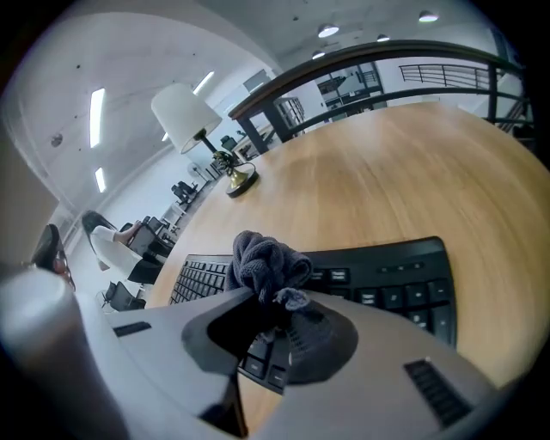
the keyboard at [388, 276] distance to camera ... 3.0 in
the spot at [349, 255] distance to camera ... 4.1 in
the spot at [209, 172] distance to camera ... 202.5 in
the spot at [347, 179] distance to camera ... 7.5 in
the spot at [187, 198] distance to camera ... 189.2 in
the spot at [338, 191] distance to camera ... 7.3 in
